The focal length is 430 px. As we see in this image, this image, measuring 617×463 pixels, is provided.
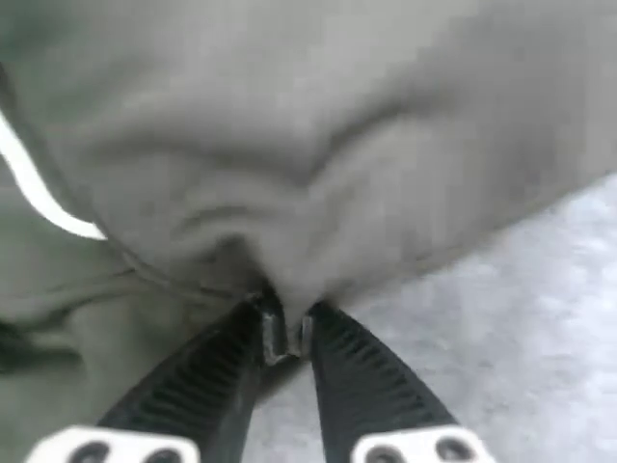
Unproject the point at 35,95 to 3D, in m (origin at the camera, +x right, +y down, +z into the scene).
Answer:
(-0.071, -0.034, 0.109)

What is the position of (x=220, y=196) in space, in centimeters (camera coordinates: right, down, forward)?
(-2.7, -1.0, 11.7)

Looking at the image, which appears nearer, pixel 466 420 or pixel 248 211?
pixel 248 211

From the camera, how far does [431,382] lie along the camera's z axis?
0.481 ft

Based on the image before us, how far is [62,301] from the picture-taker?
119mm

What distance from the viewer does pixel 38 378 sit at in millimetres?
126

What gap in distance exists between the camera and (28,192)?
0.113 m

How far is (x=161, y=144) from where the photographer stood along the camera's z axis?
0.368ft

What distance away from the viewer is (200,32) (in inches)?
4.35

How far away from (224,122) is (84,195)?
1.64 inches

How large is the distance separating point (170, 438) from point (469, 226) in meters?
0.096

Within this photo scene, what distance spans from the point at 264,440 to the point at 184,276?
6.5cm

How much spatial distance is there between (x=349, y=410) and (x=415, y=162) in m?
0.069

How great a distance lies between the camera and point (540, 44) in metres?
0.119

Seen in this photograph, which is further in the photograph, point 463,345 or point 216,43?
point 463,345

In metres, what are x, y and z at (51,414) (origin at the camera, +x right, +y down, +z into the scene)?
(-0.079, 0.054, 0.128)

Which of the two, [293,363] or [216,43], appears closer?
[216,43]

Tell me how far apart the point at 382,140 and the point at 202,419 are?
8.2 centimetres

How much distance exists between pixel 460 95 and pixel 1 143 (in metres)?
0.120

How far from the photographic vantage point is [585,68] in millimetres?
122

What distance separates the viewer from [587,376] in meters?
0.152
